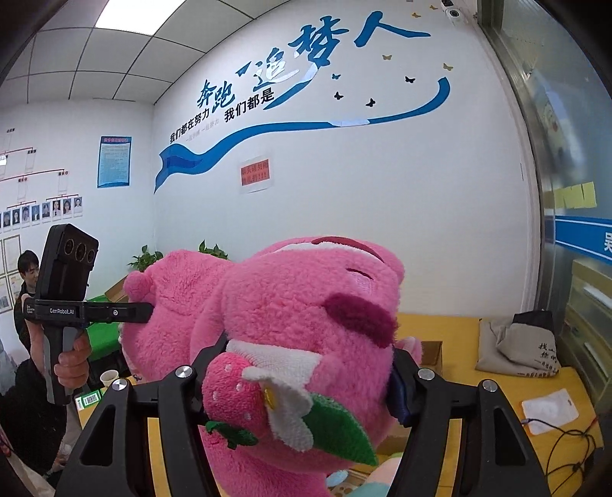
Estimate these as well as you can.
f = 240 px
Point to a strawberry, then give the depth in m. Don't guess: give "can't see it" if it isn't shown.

233,390, 0.06 meters

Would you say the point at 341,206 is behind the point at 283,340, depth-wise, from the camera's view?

yep

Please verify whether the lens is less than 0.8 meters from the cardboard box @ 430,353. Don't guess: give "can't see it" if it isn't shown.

yep

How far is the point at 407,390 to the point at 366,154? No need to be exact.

1.06 meters

